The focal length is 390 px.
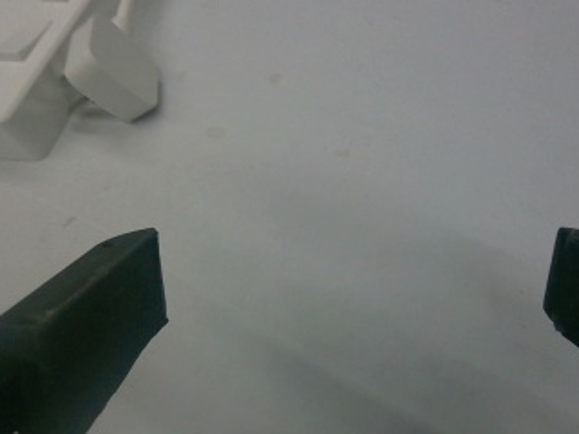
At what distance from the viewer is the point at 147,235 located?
0.084 metres

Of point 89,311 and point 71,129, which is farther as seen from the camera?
point 71,129

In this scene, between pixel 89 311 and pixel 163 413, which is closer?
pixel 89 311

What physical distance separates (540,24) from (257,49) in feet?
0.509

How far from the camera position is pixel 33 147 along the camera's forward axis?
0.178 meters

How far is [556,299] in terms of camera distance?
0.271 feet

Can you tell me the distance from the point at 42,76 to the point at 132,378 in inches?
5.37

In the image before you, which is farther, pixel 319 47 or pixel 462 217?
pixel 319 47

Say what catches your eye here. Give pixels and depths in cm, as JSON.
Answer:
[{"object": "plug", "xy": [118, 76], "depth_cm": 16.9}]

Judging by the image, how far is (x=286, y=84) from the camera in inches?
7.68

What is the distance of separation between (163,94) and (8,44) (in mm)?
68

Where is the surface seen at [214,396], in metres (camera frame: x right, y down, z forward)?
(-0.023, 0.057, 0.125)

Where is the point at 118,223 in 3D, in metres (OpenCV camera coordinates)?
(-0.068, 0.003, 0.162)

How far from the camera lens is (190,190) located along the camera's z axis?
6.57 inches

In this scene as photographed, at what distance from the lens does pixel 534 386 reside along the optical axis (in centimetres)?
11.8

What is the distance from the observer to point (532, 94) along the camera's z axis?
0.179 meters

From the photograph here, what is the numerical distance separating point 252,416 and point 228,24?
200 millimetres

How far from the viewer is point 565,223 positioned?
14.5 cm
